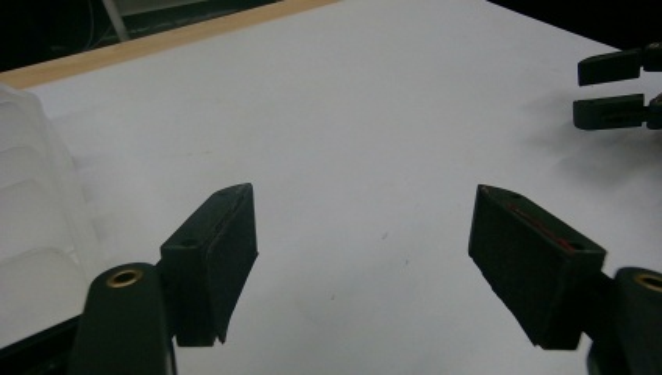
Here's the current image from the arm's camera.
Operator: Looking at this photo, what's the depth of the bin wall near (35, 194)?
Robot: 6.7 inches
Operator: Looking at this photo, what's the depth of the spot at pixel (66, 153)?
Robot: 10.3 inches
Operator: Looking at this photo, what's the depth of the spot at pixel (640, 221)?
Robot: 9.1 inches
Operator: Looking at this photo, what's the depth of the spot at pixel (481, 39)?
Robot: 15.9 inches
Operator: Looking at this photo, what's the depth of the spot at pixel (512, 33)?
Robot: 16.4 inches
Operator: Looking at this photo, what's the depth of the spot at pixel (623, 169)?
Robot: 10.4 inches
